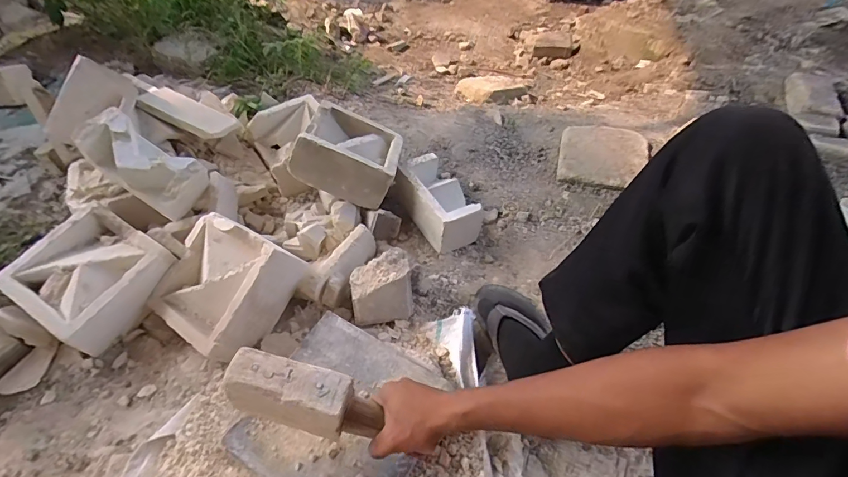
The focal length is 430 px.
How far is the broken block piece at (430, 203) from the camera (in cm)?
93.1
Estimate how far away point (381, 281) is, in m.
0.743
